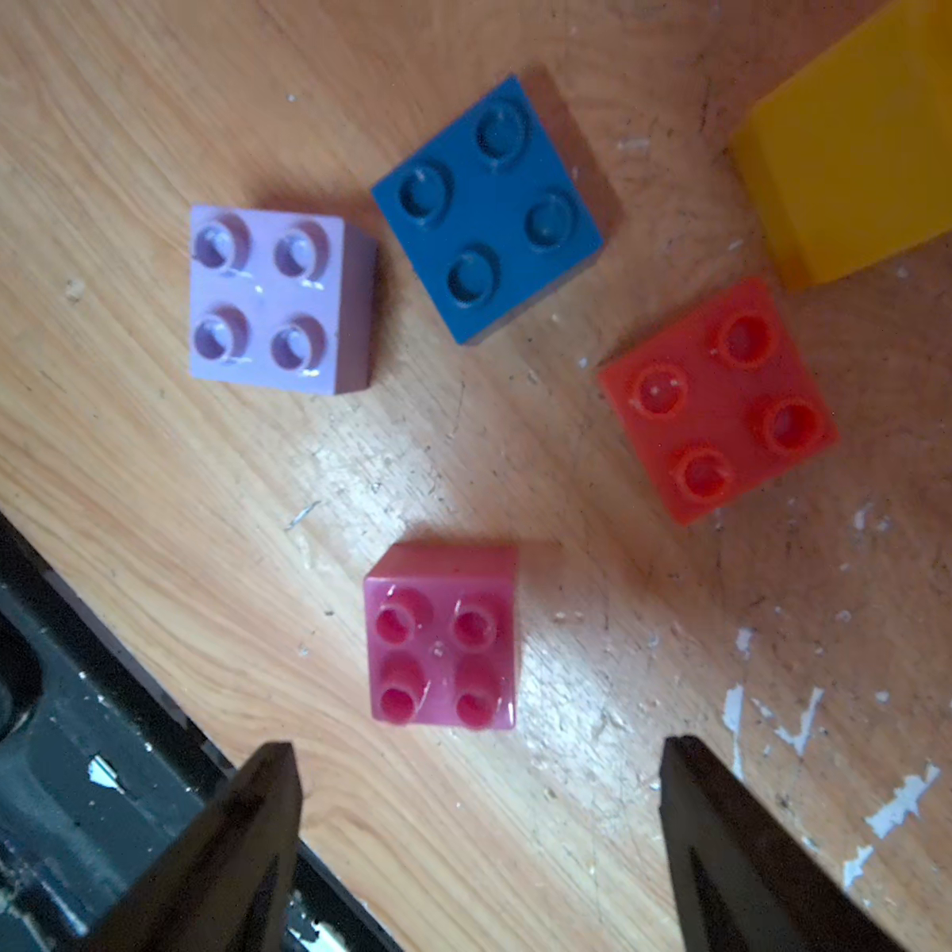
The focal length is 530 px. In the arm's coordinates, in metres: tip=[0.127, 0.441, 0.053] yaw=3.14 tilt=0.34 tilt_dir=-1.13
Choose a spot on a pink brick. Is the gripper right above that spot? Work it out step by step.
Pink brick: at (440, 636)
Going straight down, the gripper lands at: (492, 716)
Offset right in the image ≈ -0.011 m
Offset up in the image ≈ 0.015 m
Image right, in the arm's axes = (cos(yaw), sin(yaw)) = (cos(3.14), sin(3.14)) = (-1.000, 0.002)
Image up, in the arm's axes = (-sin(yaw), cos(yaw)) = (-0.002, -1.000)
Move = offset right * image right + offset up * image up = -0.011 * (-1.000, 0.002) + 0.015 * (-0.002, -1.000) = (0.011, -0.015) m
New position = tip + move = (0.127, 0.441) + (0.011, -0.015) = (0.138, 0.426) m
Distance to move = sqrt(0.011^2 + (-0.015)^2) = 0.019 m
Lined up (within 0.02 m)? 0.019 < 0.02, so yes
